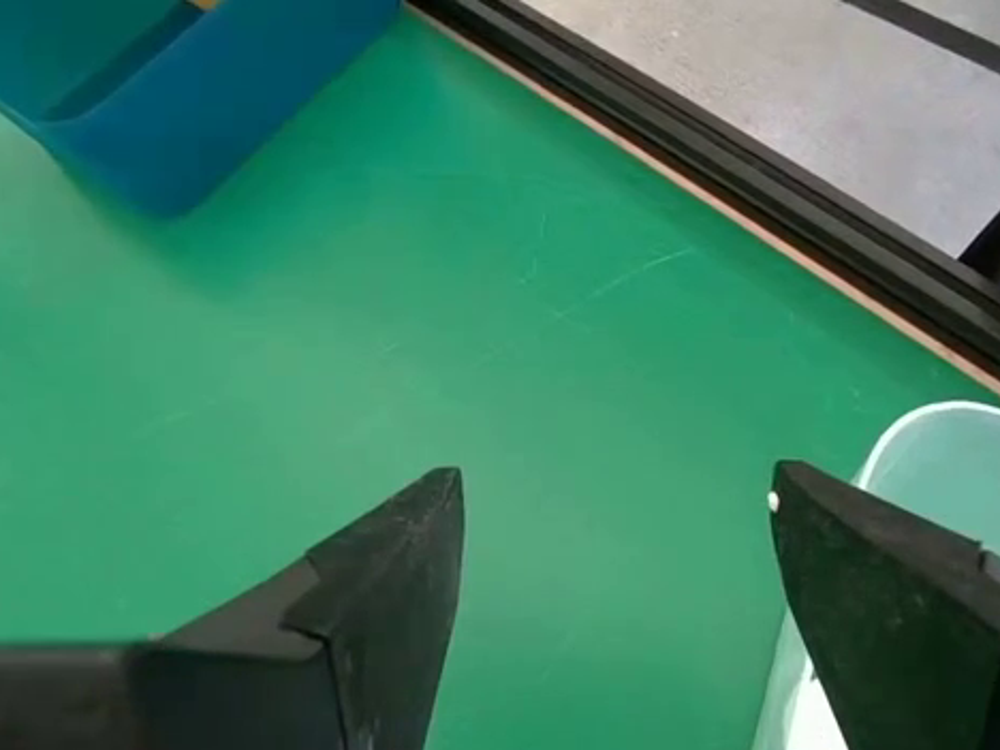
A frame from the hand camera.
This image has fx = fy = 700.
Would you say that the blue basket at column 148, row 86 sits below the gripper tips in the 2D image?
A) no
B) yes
A
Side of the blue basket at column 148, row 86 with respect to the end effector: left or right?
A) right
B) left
B
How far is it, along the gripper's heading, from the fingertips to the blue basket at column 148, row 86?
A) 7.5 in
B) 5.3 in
A
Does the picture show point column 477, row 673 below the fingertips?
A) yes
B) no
A
